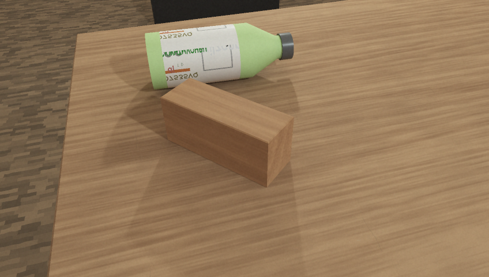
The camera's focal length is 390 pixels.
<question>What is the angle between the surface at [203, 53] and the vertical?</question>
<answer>32°</answer>
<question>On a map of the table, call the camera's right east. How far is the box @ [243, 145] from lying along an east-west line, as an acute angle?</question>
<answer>34°</answer>
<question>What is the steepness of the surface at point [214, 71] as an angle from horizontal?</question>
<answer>81°</answer>
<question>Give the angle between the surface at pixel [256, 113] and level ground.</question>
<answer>0°</answer>
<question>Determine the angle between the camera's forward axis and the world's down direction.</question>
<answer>50°</answer>
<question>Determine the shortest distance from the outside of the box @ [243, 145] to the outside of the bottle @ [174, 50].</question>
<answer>43 mm</answer>
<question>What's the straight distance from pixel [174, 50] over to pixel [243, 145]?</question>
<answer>149 mm</answer>
